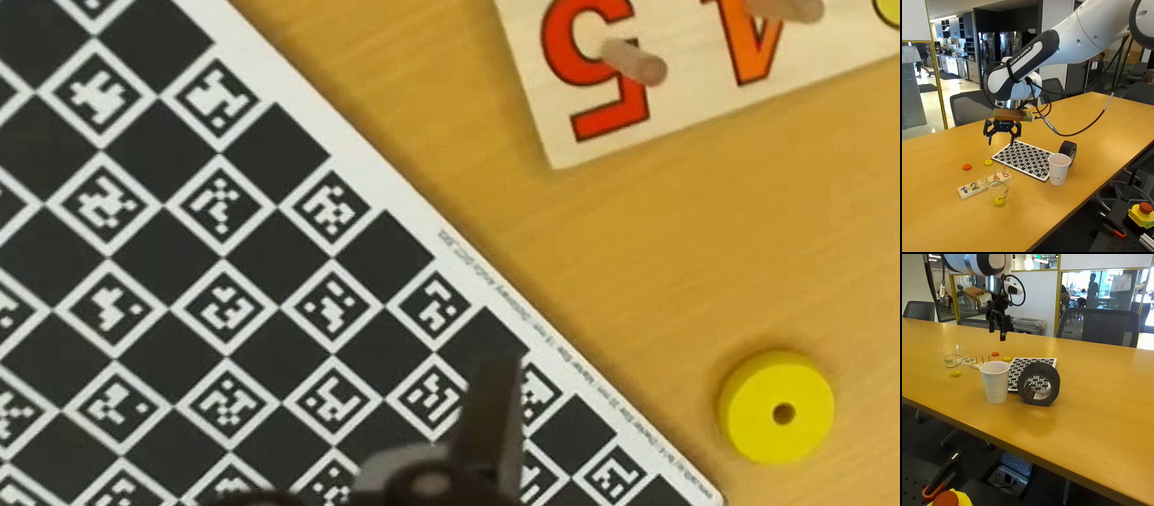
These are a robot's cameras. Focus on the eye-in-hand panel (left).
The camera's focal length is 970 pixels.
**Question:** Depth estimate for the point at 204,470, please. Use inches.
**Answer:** 11.3 inches

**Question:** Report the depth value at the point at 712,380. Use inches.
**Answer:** 11.8 inches

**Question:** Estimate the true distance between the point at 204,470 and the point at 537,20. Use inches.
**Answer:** 6.1 inches

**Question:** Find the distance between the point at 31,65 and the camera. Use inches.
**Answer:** 10.1 inches

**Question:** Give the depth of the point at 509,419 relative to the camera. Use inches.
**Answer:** 5.2 inches

